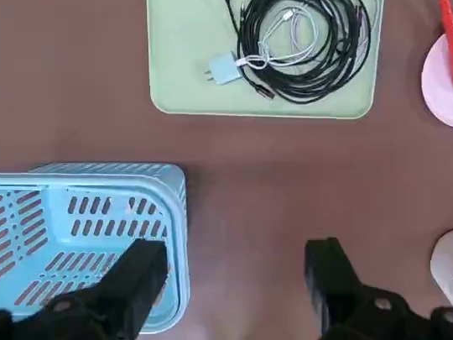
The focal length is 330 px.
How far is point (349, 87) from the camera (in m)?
0.552
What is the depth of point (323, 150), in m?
0.579
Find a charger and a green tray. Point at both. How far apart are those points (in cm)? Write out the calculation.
Charger: at (224, 69), depth ≈ 54.4 cm
Green tray: at (181, 29), depth ≈ 53.0 cm
Offset across the image ≈ 9.3 cm
Depth offset = 54.4 - 53.0 = 1.4 cm
Distance = √(offset across the image² + depth offset²) = √(9.3² + 1.4²) = 9.4 cm
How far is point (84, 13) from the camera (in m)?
0.524
